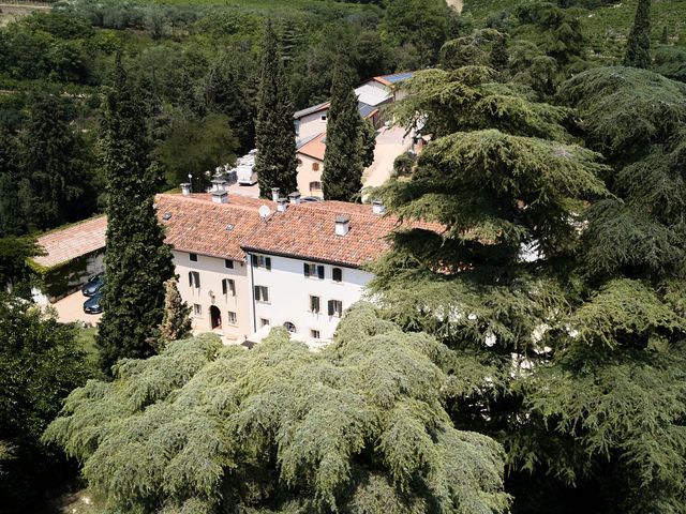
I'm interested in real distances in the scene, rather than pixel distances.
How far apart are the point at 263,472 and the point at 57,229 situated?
39986 mm

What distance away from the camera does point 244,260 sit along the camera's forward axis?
33.8 m

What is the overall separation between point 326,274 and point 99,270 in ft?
64.8

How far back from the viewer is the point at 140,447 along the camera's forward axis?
11.7 meters

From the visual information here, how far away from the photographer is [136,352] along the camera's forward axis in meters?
26.7

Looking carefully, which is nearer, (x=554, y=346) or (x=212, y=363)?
(x=212, y=363)

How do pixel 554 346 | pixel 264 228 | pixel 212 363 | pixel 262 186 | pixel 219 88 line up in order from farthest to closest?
pixel 219 88 → pixel 262 186 → pixel 264 228 → pixel 554 346 → pixel 212 363

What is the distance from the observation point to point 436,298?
15875 mm

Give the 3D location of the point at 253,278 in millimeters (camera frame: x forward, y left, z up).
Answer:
(34188, 4724, -1160)

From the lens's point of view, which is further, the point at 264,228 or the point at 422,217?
the point at 264,228

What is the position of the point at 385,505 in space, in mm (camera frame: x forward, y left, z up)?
(11242, -735, -4325)

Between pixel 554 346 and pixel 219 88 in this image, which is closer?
pixel 554 346

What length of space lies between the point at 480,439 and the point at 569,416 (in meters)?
2.76

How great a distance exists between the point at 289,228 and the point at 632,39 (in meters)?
31.1

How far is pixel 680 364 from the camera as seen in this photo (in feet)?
51.6

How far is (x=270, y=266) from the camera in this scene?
33500mm

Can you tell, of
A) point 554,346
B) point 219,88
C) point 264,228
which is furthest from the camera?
point 219,88

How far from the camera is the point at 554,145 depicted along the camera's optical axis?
1549 centimetres

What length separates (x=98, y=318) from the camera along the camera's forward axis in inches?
1512

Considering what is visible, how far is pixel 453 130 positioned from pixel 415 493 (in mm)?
9214

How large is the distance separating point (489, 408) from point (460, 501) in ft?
20.1

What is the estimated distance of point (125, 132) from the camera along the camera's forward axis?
3138 centimetres

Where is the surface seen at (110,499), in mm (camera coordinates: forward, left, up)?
(13055, 4677, -4893)
